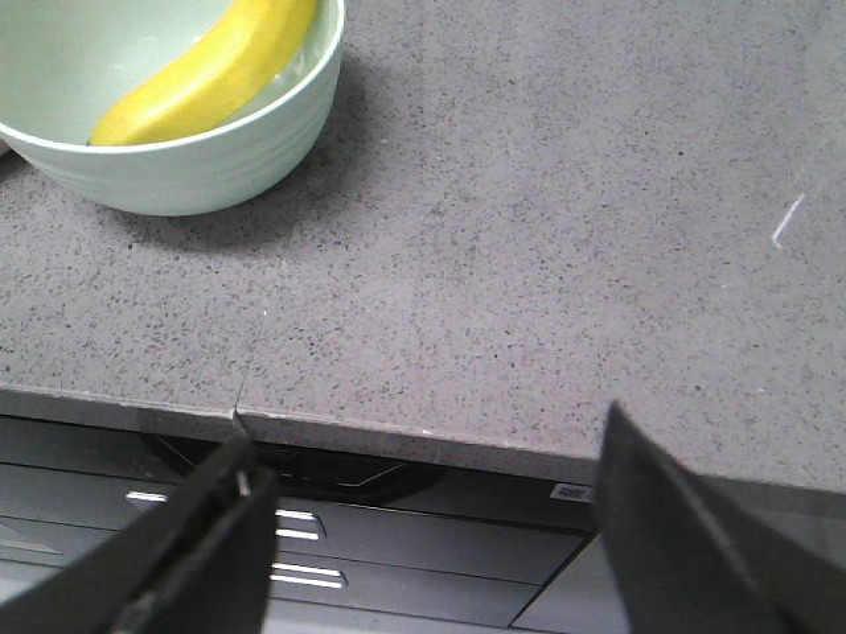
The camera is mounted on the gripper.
- Lateral offset, tool tip to the bowl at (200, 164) (millimeters)? Count left as positive.
= +105
- how far left or right do the fingers have to go to be in line with the banana
Answer in millimeters. Positive means left.
= +117
- How far does the hand need to go straight ahead to be even with the banana (millimeters)?
= 279
- Range to the bowl (millimeters)?
= 301
- Given the wrist camera frame, should the end effector be moved up or down to point directly at the banana?
= up
